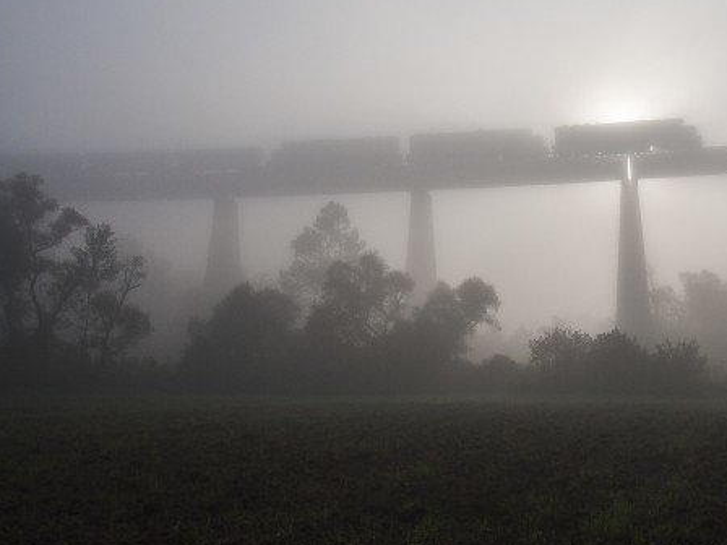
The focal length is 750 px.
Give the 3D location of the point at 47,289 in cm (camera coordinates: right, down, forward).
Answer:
(-2150, 114, 5403)

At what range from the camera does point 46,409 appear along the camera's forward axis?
101ft

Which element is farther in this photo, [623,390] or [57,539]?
[623,390]

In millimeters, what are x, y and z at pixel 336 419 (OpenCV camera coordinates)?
(-835, 4778, 24881)

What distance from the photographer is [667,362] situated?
1672 inches

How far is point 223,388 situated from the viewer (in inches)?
1820

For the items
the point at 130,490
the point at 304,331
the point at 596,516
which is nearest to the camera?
the point at 596,516

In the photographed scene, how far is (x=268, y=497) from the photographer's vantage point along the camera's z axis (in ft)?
53.1

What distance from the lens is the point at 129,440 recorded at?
21902 mm

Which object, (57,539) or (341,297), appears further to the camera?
(341,297)

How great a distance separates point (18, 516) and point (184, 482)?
3.39 meters

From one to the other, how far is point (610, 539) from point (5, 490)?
12.7 metres

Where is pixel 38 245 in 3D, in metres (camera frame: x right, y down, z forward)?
(-22.25, -1.87, 54.22)

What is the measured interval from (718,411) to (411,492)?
49.7 feet

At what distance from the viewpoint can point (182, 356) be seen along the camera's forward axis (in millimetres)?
50879

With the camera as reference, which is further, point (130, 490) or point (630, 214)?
point (630, 214)

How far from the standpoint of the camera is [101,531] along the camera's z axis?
14.4 meters

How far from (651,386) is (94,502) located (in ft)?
110

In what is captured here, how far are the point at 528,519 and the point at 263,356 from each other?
122 feet

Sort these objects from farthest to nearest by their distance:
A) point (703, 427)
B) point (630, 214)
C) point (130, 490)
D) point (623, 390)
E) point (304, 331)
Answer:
point (630, 214), point (304, 331), point (623, 390), point (703, 427), point (130, 490)

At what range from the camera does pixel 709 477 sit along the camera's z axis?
16.0m

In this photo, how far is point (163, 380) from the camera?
1904 inches

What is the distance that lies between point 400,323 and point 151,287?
38637 mm
